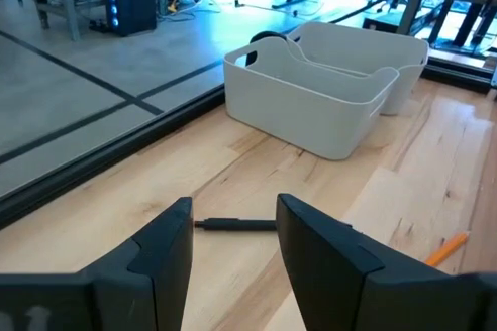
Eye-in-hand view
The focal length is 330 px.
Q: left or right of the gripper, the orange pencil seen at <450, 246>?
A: It's right for the orange pencil seen at <450, 246>.
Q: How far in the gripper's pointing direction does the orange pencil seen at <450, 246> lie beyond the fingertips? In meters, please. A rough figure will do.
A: 0.15 meters ahead.
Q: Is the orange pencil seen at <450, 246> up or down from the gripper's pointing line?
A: Go down.
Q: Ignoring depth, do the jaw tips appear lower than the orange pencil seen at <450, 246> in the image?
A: No.
